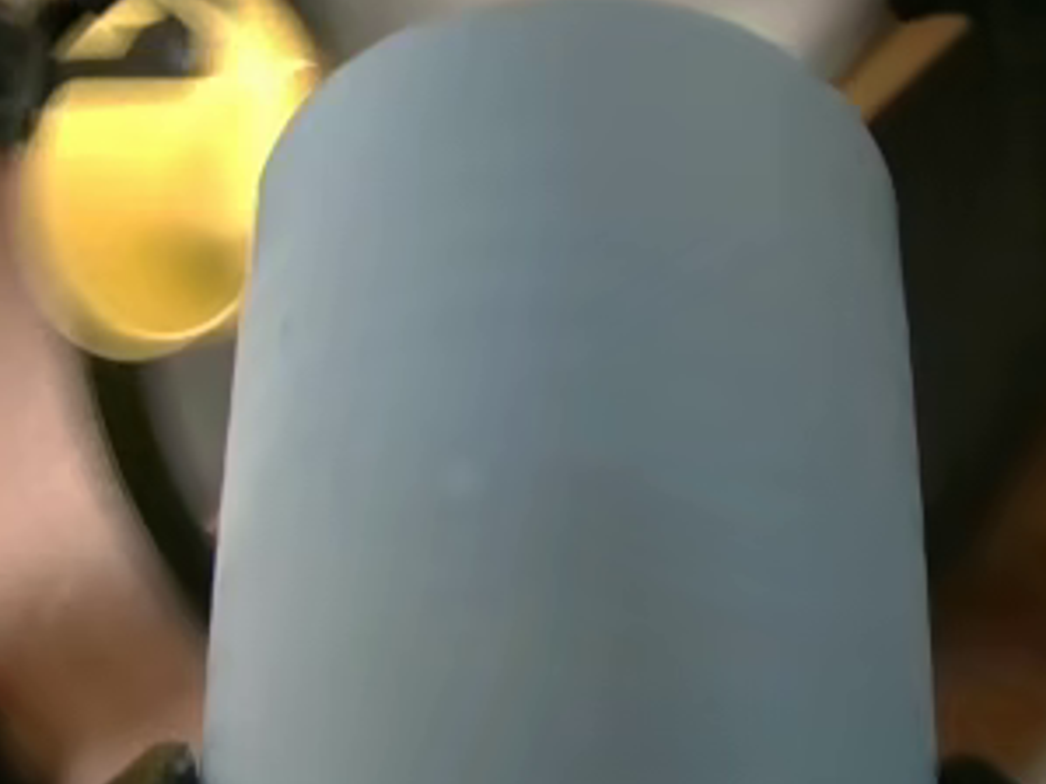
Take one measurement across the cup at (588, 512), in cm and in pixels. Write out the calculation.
Physical size ~ 5.8 cm
Edges: (222, 512), (918, 512)
Size in pixels = 918 - 222 = 696 px
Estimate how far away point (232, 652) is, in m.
0.089
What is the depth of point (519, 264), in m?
0.086
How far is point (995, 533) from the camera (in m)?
0.294
